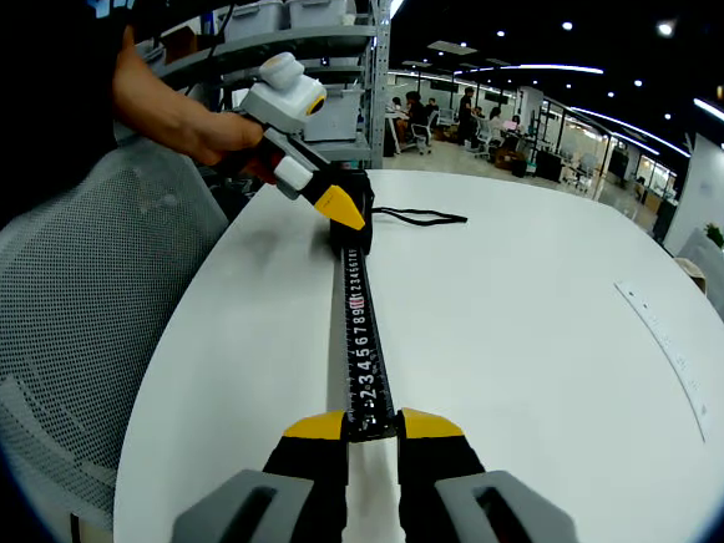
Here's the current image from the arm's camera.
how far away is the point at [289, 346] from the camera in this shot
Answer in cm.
About 19.4 cm from the camera.
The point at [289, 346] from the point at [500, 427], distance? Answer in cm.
Just about 16.6 cm.
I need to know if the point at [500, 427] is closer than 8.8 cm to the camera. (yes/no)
no
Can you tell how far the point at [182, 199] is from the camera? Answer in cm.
29.8 cm from the camera.
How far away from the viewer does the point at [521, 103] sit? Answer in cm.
Its depth is about 427.9 cm.
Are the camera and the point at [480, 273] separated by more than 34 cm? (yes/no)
no
